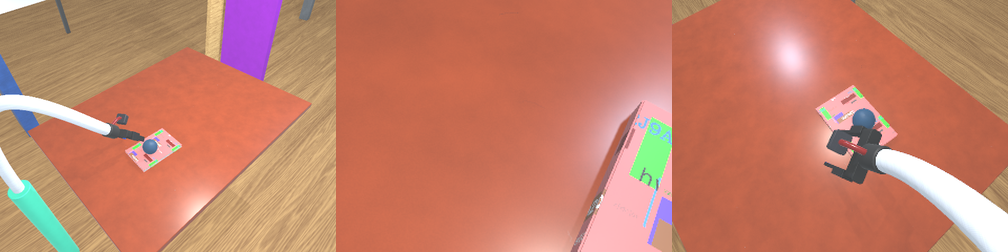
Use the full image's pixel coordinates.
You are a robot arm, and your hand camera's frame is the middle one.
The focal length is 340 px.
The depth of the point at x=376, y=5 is 9.0 inches.
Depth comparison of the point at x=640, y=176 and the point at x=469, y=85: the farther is the point at x=469, y=85.
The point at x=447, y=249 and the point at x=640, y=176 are 4.1 inches apart.
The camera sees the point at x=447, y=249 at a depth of 5.6 inches.
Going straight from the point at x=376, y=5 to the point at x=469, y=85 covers 3.3 inches.
